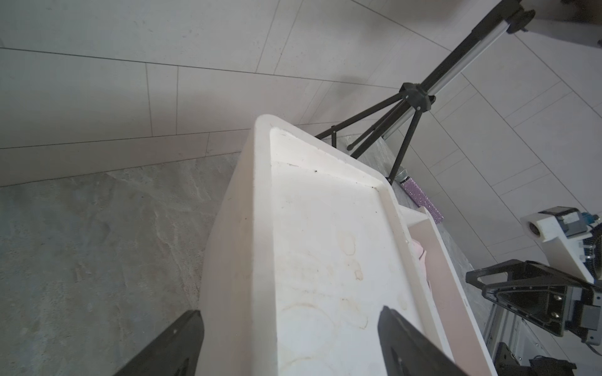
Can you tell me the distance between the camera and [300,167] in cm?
21.2

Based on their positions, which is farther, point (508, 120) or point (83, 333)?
point (508, 120)

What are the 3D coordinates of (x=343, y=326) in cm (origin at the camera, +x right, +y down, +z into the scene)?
(3.7, 8.9, 15.5)

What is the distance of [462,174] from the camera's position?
769 mm

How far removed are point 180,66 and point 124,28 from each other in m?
0.07

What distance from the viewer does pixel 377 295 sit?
187 mm

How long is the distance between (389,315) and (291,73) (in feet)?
1.36

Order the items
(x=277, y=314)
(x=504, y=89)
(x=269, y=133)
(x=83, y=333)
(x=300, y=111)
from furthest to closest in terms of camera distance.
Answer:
(x=504, y=89)
(x=300, y=111)
(x=83, y=333)
(x=269, y=133)
(x=277, y=314)

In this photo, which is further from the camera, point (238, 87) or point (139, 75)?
point (238, 87)

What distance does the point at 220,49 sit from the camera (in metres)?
0.30

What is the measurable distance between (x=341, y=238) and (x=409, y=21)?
488 millimetres

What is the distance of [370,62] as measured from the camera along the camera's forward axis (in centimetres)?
48.9

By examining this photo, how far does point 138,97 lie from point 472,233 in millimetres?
1050

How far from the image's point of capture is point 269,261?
0.13 metres

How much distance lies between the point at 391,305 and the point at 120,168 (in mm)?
449

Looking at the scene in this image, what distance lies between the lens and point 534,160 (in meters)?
0.63

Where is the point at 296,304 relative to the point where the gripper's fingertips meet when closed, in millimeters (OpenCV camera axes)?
(3, 19, 50)

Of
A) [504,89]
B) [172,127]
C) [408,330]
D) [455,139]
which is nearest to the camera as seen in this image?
[408,330]

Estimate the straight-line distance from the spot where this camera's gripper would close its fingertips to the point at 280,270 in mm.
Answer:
56

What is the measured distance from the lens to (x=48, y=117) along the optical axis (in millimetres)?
255

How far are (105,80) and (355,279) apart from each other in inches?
13.89

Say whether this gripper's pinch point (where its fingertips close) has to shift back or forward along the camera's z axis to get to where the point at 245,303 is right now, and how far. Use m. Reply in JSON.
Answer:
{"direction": "forward", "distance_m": 0.024}

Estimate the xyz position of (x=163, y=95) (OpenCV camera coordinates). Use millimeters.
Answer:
(-190, -140, 309)

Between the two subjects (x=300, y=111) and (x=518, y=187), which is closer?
(x=300, y=111)

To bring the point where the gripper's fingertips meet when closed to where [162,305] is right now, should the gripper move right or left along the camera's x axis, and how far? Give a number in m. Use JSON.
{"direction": "left", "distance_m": 0.190}

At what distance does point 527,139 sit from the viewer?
631 mm

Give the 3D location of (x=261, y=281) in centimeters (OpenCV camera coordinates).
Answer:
(-1.8, 4.5, 12.1)
